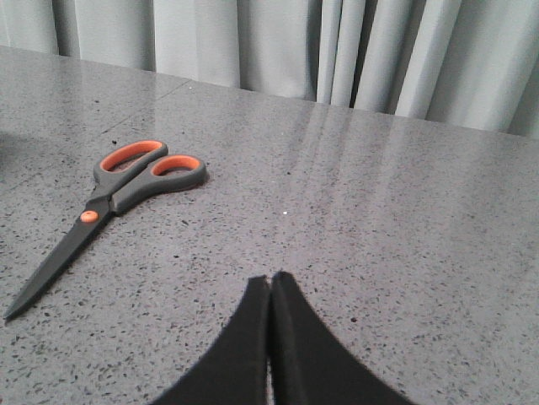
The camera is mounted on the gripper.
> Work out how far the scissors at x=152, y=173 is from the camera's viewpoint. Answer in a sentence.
The z-distance from the camera to the scissors at x=152, y=173 is 31.2 cm.
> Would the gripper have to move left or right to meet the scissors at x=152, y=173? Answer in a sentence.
Measured against the claw, the scissors at x=152, y=173 lie left.
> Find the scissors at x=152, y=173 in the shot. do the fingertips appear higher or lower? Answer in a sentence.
In the shot, the fingertips appear lower than the scissors at x=152, y=173.
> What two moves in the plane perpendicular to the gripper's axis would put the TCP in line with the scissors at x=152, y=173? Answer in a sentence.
To center the scissors at x=152, y=173 on the tool axis, the gripper moves 8.8 cm left and 2.4 cm down.
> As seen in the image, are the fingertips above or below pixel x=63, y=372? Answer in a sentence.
In the image, the fingertips are above pixel x=63, y=372.
